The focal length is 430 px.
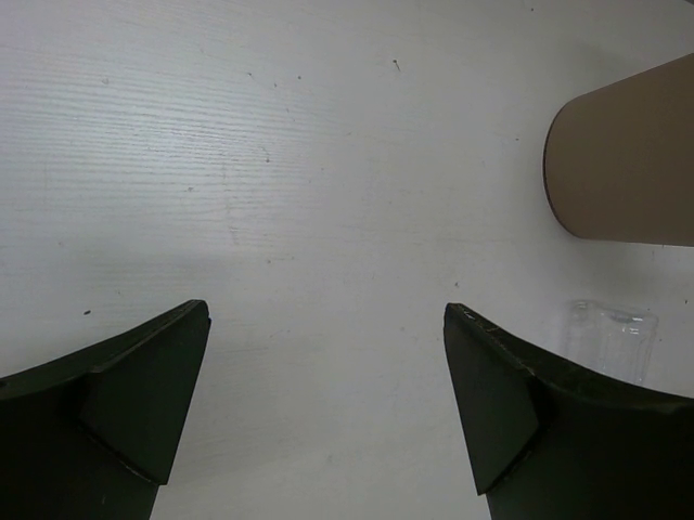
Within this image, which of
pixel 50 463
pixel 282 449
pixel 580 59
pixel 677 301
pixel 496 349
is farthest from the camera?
pixel 677 301

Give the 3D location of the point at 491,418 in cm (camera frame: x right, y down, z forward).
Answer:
(3.7, 3.7, 10.2)

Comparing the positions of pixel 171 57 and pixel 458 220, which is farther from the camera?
pixel 458 220

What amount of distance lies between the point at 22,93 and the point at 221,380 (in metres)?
0.214

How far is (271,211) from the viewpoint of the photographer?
0.311 metres

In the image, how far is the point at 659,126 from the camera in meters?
0.336

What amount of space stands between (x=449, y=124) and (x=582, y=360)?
12.49 inches

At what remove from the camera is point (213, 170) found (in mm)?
291

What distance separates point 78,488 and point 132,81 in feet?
0.842

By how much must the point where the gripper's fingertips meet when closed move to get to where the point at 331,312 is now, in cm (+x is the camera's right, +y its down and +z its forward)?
(-0.1, 2.1, 18.8)

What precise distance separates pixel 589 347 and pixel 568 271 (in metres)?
0.100

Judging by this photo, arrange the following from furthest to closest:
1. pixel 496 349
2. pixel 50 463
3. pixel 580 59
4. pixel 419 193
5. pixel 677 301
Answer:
pixel 677 301 → pixel 580 59 → pixel 419 193 → pixel 496 349 → pixel 50 463

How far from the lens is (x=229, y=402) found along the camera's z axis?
305 millimetres

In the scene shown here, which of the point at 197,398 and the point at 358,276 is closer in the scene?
the point at 197,398

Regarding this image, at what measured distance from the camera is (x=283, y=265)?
31.8 cm

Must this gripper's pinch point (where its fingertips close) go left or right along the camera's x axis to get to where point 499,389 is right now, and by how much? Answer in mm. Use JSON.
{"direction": "right", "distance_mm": 42}

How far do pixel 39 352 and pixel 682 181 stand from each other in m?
0.469

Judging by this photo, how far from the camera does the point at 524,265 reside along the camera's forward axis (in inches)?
17.05

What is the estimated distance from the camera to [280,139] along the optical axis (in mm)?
311

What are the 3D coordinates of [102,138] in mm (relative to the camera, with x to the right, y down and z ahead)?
(-145, -78, 260)

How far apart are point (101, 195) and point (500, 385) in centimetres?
25.7

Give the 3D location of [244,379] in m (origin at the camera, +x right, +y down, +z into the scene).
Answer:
(-0.068, 0.084, 0.309)

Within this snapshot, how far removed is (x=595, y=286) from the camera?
48.9 cm

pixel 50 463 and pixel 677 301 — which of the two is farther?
pixel 677 301

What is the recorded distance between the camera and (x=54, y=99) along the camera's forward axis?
0.812 ft

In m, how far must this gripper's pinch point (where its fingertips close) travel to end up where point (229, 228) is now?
0.170

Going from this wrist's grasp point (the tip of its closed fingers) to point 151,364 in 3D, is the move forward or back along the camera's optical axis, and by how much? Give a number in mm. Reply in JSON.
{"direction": "back", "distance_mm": 42}
